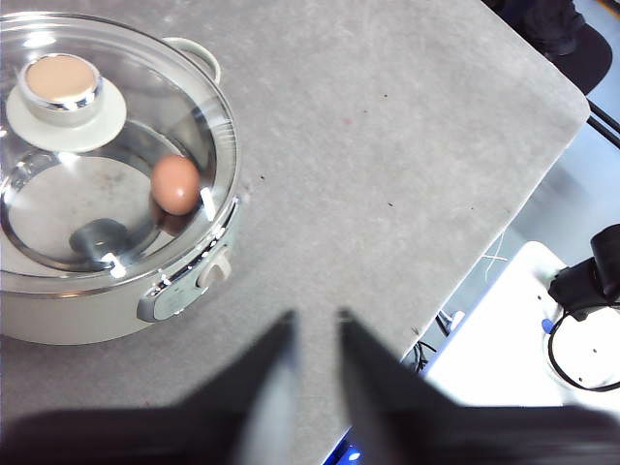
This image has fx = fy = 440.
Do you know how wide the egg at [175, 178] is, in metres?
I'd estimate 0.041 m.
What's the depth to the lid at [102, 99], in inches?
11.3 in, roughly.
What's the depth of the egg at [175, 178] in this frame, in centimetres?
38.3 cm.
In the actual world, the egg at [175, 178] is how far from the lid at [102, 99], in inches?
Roughly 4.1 in.
